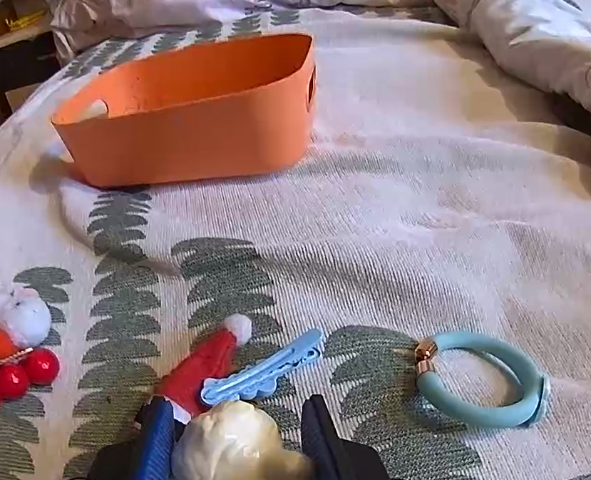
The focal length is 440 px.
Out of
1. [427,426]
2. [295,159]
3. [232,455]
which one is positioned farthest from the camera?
[295,159]

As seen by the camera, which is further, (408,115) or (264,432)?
(408,115)

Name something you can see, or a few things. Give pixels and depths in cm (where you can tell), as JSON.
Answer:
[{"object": "blue clip", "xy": [266, 372], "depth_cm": 17.1}, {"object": "Santa hat clip", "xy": [209, 361], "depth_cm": 17.3}, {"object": "teal hair ring", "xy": [487, 383]}, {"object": "cream scrunchie", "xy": [230, 461], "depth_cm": 9.8}]

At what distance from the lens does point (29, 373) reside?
187mm

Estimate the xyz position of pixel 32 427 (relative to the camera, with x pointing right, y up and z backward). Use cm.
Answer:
(-12.7, -8.9, -17.3)

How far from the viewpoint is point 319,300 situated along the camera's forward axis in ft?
0.700

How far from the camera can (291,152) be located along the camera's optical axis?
0.979 ft

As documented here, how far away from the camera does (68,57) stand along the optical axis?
787 millimetres

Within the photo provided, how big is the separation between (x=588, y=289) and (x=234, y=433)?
21.6 centimetres

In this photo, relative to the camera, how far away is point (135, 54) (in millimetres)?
608

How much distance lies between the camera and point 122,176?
1.026 ft

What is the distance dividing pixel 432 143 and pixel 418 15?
0.486 metres

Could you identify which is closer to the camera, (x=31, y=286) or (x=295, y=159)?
(x=31, y=286)

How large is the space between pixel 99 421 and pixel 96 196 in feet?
0.612

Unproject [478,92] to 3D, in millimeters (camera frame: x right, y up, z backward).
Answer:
(196, 160, -425)

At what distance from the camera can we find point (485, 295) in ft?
0.694

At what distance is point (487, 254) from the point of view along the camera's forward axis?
23.0cm

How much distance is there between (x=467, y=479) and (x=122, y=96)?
0.404 meters
